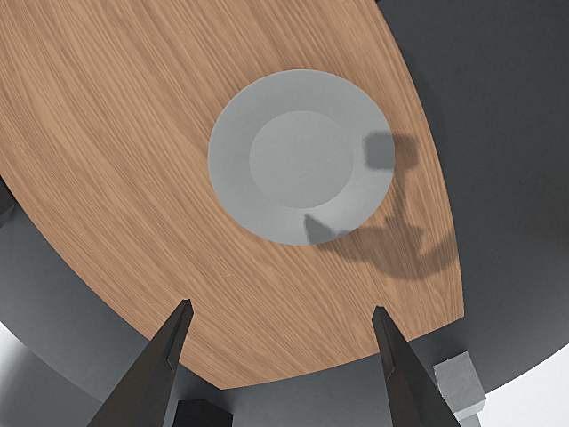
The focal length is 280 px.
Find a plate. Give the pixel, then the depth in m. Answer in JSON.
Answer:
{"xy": [300, 157], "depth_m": 0.320}

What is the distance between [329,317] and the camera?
472mm

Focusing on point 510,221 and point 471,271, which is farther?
point 471,271

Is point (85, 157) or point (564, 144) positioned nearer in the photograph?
point (85, 157)

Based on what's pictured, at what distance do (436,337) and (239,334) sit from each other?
1821mm

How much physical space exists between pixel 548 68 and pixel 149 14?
1563 millimetres

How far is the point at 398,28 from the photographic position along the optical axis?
77.5 cm

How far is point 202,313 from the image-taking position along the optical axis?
47.5 cm

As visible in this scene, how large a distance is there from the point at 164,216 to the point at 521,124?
1.445m

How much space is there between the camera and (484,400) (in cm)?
142.8

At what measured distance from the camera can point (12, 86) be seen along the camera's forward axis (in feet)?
0.830

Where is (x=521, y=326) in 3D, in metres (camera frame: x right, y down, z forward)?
(2.187, 1.038, 1.741)

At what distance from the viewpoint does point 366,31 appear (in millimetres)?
246

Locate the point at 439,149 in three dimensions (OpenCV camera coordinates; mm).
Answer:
(643, -267, 1003)

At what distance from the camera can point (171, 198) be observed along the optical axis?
354mm

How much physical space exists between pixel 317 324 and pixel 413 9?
1.053 metres

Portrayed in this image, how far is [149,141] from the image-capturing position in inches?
12.34

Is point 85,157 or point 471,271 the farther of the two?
point 471,271
